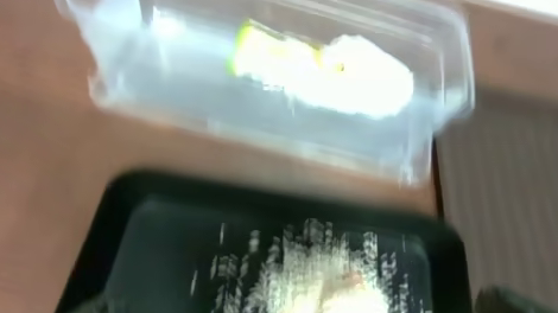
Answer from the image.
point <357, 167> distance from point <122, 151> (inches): 8
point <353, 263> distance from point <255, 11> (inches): 11
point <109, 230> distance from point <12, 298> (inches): 3
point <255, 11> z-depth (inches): 16
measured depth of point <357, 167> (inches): 14
